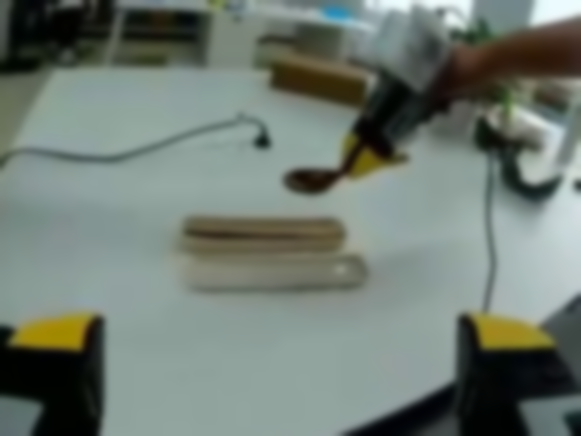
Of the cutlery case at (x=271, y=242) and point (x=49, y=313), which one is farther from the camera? The cutlery case at (x=271, y=242).
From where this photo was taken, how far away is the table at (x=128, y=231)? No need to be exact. 0.52 m.
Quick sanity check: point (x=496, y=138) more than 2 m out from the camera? No.
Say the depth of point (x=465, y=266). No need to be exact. 0.57 m.
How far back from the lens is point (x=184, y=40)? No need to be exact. 4.42 m.
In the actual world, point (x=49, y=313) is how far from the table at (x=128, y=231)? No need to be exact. 0.18 m.
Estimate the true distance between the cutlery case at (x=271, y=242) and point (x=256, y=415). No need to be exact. 0.25 m.
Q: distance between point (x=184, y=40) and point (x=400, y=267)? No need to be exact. 4.75 m.
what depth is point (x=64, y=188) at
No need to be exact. 0.56 m.
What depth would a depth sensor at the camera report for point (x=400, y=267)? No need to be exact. 0.55 m.
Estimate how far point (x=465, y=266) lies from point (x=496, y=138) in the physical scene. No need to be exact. 0.63 m.
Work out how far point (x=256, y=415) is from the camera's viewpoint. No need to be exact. 0.34 m.
